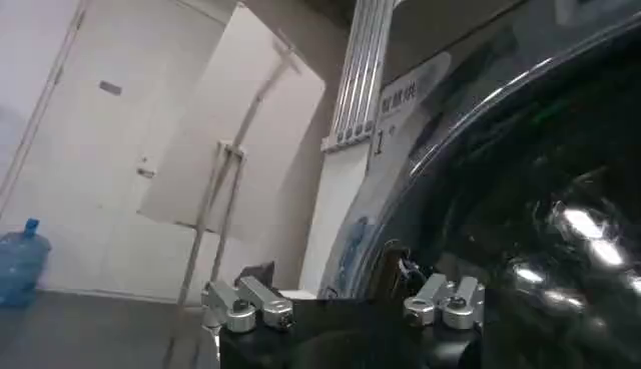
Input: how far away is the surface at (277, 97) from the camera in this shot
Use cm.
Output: 154.1 centimetres.
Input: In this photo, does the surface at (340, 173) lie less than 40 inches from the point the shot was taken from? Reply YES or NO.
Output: NO.
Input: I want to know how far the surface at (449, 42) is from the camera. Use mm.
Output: 342 millimetres.
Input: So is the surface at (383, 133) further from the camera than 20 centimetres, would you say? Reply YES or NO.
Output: YES.
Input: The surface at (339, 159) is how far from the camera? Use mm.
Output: 2056 millimetres.
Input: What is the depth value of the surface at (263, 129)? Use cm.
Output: 155.2 centimetres.
